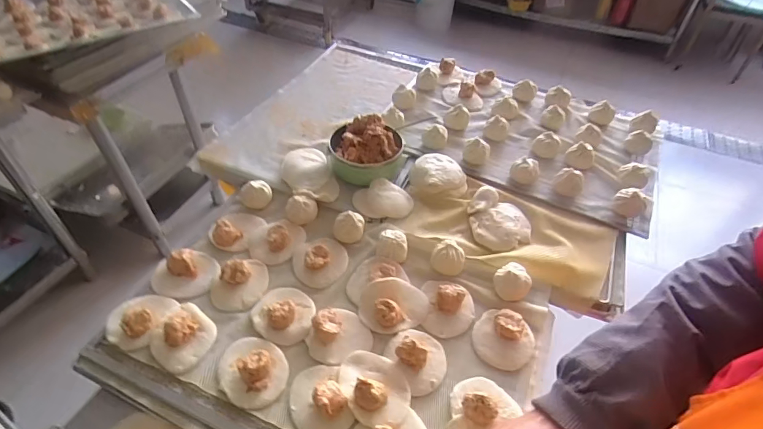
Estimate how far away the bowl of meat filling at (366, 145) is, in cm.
85.9
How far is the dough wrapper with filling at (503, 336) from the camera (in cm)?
61.1
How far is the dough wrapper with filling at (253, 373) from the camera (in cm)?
57.8
